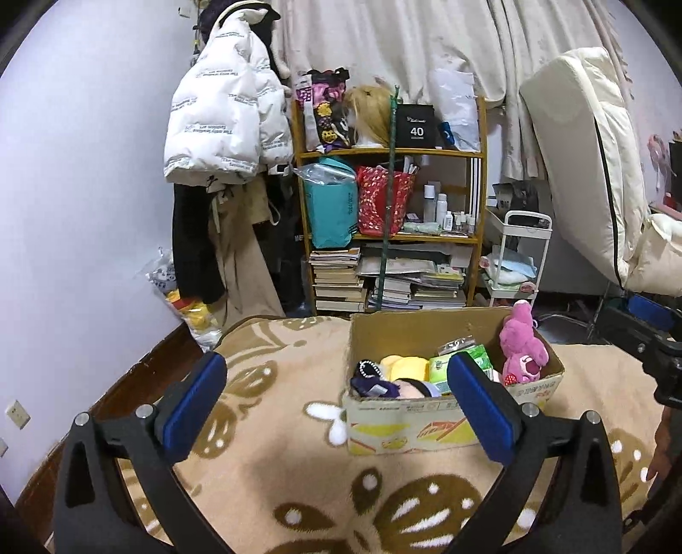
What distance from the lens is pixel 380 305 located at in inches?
36.76

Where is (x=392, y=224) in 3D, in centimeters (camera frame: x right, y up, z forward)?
(20.0, 19.4, 93.3)

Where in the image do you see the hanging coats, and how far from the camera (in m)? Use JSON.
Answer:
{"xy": [222, 222], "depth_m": 0.878}

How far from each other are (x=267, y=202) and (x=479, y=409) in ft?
3.38

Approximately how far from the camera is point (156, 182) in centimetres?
86.7

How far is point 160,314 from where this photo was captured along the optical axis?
0.97 meters

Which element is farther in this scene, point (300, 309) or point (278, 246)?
point (300, 309)

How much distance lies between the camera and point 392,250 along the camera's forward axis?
1.05 metres

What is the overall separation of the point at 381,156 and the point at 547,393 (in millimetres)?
887

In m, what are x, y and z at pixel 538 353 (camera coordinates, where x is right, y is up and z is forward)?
(0.230, -0.086, 0.227)

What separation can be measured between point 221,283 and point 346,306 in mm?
523

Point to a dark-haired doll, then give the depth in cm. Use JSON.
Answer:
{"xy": [390, 388], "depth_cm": 22.3}

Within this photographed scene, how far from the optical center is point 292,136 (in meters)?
0.84

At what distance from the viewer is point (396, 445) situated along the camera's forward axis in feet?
0.78

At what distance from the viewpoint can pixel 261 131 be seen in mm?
725

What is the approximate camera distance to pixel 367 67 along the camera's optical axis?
84.8 cm

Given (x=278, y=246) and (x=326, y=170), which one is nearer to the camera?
(x=326, y=170)

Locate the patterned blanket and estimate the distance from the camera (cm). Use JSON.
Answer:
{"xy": [273, 468], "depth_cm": 23.5}

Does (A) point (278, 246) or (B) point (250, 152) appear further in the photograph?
(A) point (278, 246)

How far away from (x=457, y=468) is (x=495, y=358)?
0.615 ft
